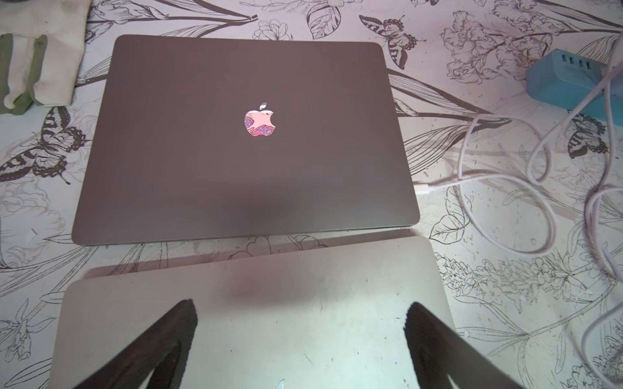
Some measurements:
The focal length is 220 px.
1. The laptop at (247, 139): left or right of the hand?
Left.
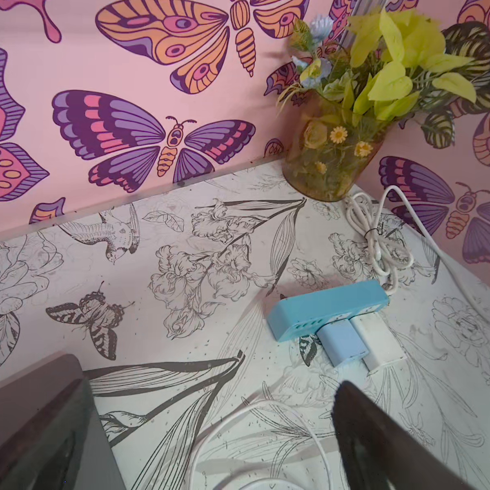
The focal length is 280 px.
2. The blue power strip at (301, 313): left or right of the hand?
Right.
